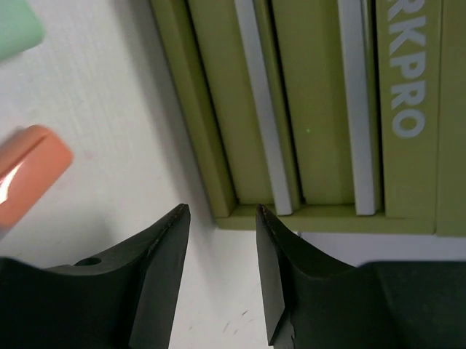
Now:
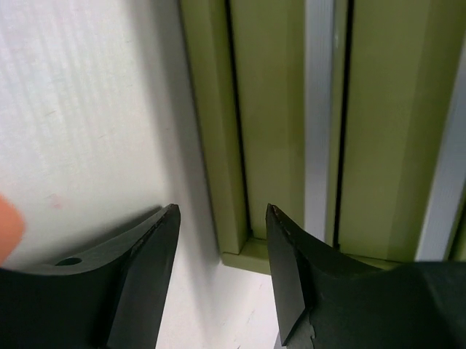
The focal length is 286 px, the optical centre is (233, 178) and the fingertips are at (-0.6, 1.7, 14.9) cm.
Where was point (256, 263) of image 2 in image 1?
[243, 222]
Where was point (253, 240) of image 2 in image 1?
[240, 207]
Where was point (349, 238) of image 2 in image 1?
[311, 192]
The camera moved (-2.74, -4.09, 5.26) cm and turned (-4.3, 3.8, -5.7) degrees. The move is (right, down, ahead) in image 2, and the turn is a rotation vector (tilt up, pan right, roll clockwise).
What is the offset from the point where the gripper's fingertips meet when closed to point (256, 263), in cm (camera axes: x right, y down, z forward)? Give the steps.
Same point in image 1: (243, 222)
Lens distortion: small
With the camera's turn undone = (243, 222) rotated by (4.3, -3.8, 5.7) degrees = (221, 200)
Parallax in y = 200 − 263 = -63 px
Pixels from centre = 200 − 178 = 22 px
Depth = (focal length × move down − pixels from centre × move ahead) / parallax = (286 × (-4.09) − 22 × 5.26) / (-63) = (-1169.74 − 115.72) / (-63) = -1285.46 / (-63) = 20.4 cm
Right of the camera = (x − centre x) × depth / focal length = (256 − 233) × 20.4 / 286 = 1.6 cm
Down from the camera = (y − centre y) × depth / focal length = (263 − 178) × 20.4 / 286 = 6.1 cm
Offset = (right, down, depth) − fingertips = (1.6, 6.1, 20.4) − (-0.6, 1.7, 14.9) = (2.2, 4.4, 5.5) cm
Would closing now pinch that exact spot? no
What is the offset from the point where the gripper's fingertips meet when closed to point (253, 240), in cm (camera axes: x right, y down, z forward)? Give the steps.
Same point in image 1: (240, 207)
Lens distortion: small
With the camera's turn undone = (240, 207) rotated by (4.3, -3.8, 5.7) degrees = (219, 185)
Parallax in y = 185 − 240 = -55 px
Pixels from centre = 185 − 178 = 7 px
Depth = (focal length × move down − pixels from centre × move ahead) / parallax = (286 × (-4.09) − 7 × 5.26) / (-55) = (-1169.74 − 36.82) / (-55) = -1206.56 / (-55) = 21.9 cm
Right of the camera = (x − centre x) × depth / focal length = (253 − 233) × 21.9 / 286 = 1.5 cm
Down from the camera = (y − centre y) × depth / focal length = (240 − 178) × 21.9 / 286 = 4.7 cm
Offset = (right, down, depth) − fingertips = (1.5, 4.7, 21.9) − (-0.6, 1.7, 14.9) = (2.1, 3.0, 7.0) cm
Would closing now pinch that exact spot? no
